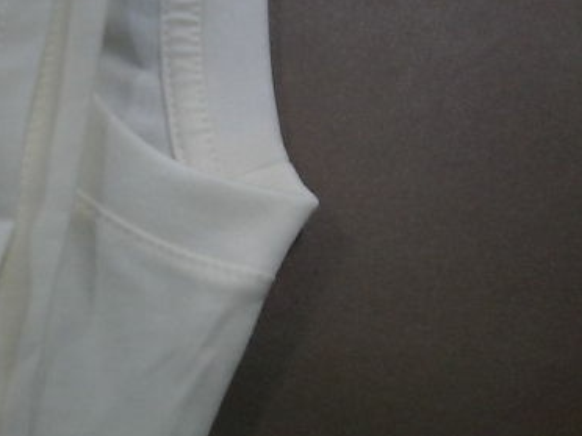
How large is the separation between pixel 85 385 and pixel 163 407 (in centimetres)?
1.9

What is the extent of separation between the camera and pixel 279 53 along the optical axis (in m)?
0.192

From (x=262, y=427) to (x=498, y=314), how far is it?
0.067 metres

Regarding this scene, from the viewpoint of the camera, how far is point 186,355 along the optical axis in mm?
174

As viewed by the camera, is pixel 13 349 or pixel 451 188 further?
pixel 451 188

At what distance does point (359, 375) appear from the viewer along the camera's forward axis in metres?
0.179

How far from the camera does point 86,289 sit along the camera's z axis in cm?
17.3

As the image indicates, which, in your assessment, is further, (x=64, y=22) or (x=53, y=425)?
(x=64, y=22)

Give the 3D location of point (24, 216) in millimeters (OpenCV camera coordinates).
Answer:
(-65, 0, 175)

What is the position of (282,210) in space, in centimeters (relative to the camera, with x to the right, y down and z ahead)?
(-0.2, -0.2, 18.3)

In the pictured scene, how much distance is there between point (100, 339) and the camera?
0.171 m

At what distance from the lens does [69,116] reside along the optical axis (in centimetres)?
18.2

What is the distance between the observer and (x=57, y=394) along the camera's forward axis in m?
0.167

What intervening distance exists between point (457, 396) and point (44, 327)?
0.103 m

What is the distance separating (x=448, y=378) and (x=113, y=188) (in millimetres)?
97

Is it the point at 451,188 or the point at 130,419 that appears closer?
the point at 130,419

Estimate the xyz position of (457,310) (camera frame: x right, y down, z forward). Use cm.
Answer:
(4.3, 2.4, 18.6)

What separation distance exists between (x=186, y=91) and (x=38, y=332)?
0.232 ft

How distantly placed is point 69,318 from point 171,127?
0.054 metres

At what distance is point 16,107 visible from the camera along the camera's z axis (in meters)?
0.180

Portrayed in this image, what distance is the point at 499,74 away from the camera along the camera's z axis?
20.1 centimetres
